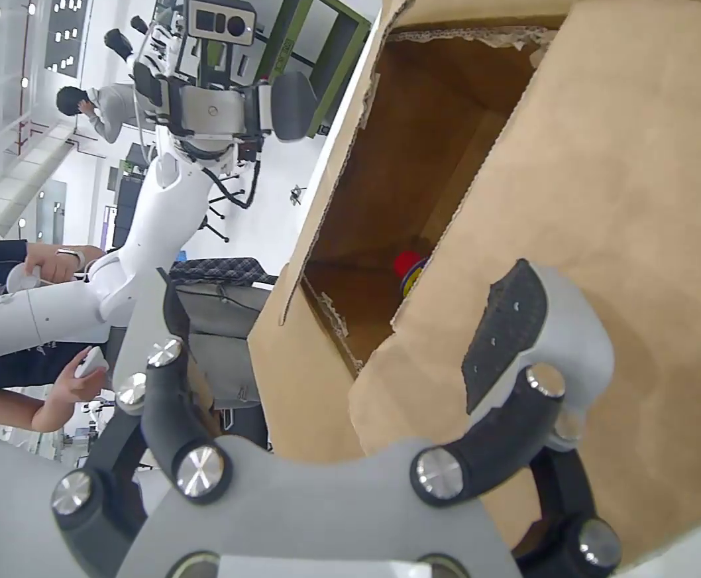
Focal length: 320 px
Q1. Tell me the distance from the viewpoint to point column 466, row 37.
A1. 16.9 centimeters

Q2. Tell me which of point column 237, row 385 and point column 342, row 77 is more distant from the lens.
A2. Point column 342, row 77

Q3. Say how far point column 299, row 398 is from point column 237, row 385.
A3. 68.0 centimeters

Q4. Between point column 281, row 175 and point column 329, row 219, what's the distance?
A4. 227.4 centimeters

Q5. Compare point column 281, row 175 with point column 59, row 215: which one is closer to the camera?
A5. Point column 281, row 175

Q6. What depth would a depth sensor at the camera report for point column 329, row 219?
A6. 32.9 centimeters

